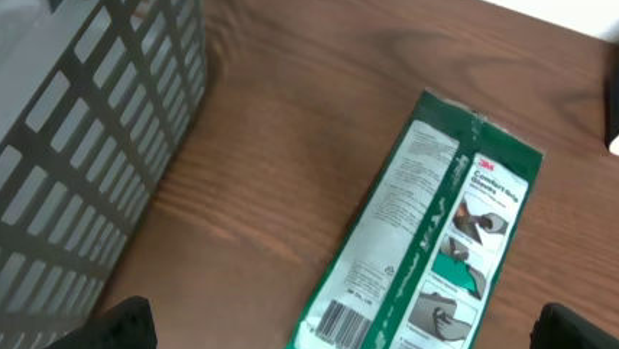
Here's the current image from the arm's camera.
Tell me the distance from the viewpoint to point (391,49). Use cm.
49.5 cm
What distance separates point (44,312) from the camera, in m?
0.278 m
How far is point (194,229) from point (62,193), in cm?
18.7 cm
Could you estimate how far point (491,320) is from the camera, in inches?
15.9 in
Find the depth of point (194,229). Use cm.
42.2 cm
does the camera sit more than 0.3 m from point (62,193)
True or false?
false
